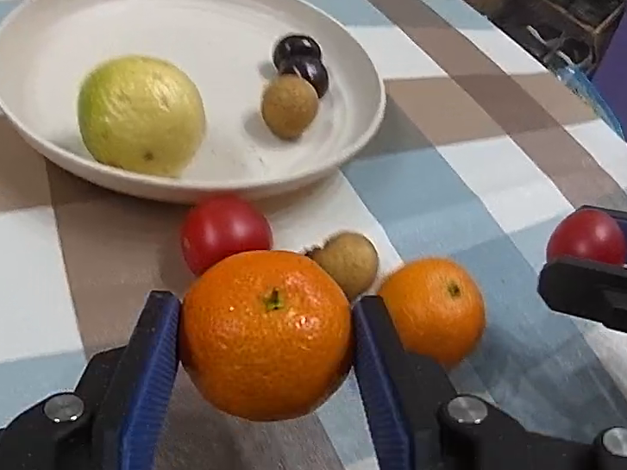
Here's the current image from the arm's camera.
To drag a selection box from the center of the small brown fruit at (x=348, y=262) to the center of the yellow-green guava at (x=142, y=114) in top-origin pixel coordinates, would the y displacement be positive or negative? Negative.
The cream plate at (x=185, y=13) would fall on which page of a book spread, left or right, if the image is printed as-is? Left.
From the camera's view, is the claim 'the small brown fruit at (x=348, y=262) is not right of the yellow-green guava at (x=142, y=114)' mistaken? Yes.
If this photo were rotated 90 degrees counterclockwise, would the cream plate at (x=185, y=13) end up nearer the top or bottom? Bottom.
